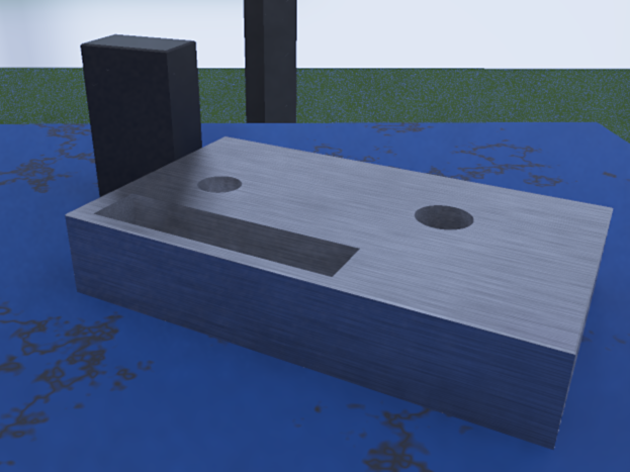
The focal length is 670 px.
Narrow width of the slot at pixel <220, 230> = 0.8 inches
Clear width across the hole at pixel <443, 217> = 0.8 inches
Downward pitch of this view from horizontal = 26 degrees
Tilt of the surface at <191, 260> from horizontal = 90 degrees
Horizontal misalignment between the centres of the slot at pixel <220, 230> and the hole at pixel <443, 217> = 3.1 inches
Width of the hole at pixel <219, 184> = 0.7 inches
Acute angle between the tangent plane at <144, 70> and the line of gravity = 0 degrees
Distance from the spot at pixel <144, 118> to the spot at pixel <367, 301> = 6.2 inches
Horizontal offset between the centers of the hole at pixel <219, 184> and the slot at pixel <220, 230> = 1.6 inches
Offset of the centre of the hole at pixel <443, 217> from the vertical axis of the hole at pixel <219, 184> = 3.5 inches
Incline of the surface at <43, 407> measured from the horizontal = 0 degrees
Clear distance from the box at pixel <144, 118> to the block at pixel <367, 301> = 0.4 inches
